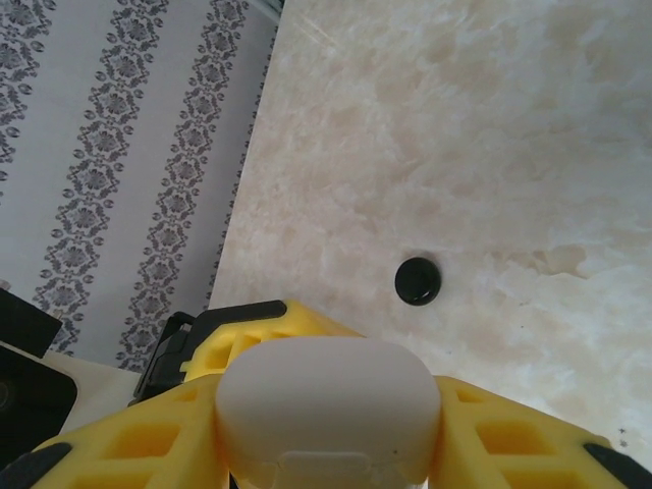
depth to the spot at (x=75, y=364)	13 cm
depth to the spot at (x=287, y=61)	67 cm
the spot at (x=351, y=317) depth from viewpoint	47 cm
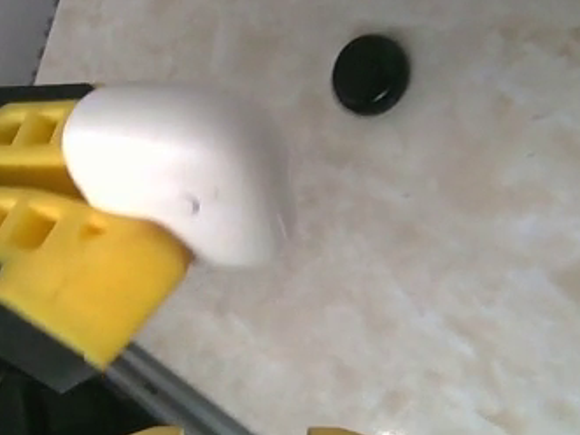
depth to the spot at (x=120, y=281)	14 cm
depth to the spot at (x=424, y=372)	38 cm
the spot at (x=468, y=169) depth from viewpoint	38 cm
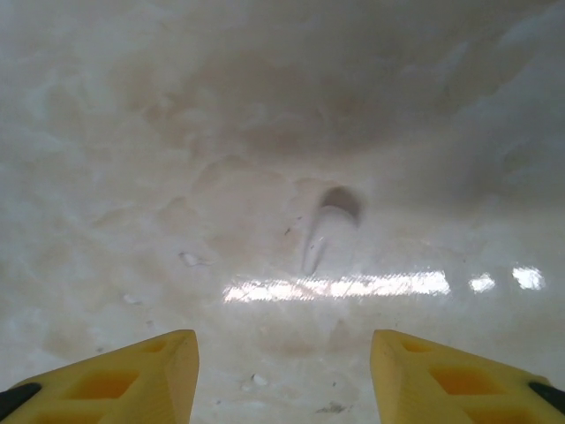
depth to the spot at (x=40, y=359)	23 cm
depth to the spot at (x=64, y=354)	22 cm
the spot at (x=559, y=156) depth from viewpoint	11 cm
